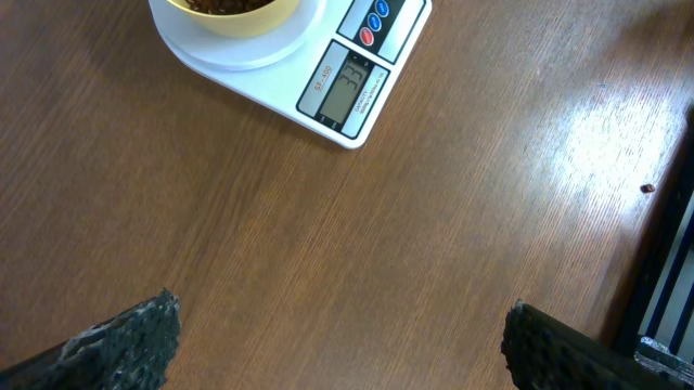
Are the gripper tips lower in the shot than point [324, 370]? no
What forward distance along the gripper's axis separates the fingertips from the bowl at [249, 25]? about 7.8 inches
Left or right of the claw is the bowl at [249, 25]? left
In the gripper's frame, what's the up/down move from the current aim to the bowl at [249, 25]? up by 2.8 inches
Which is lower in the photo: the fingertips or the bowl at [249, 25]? the fingertips
